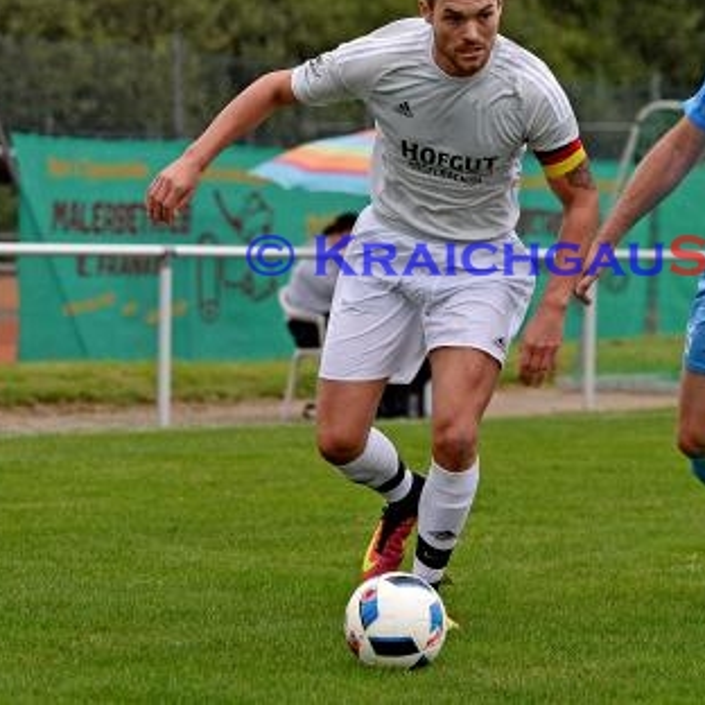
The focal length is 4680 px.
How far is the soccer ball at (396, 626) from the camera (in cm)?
1324.7
